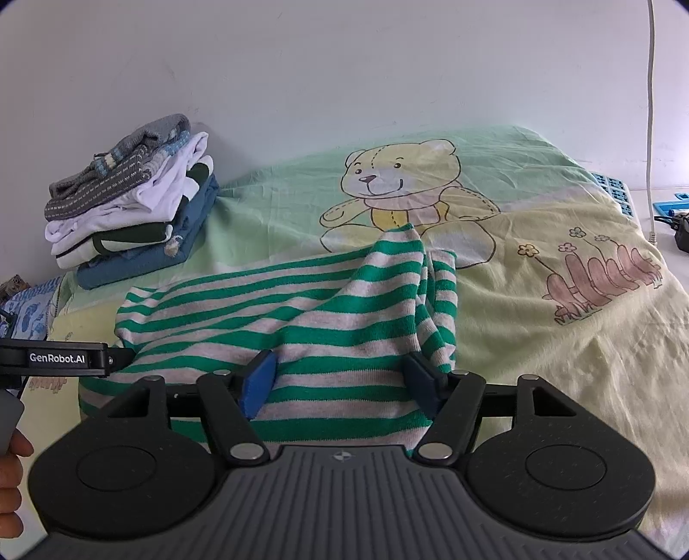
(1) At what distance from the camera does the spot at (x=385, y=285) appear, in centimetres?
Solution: ~18.1 centimetres
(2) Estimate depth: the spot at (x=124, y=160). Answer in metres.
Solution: ~0.295 metres
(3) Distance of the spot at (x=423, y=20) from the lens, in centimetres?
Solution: ~29.7 centimetres
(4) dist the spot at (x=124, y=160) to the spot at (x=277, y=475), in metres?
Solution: ~0.389 metres
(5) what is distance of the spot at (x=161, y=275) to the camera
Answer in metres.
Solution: ~0.355 metres
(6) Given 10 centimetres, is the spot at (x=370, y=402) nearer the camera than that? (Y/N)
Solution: N
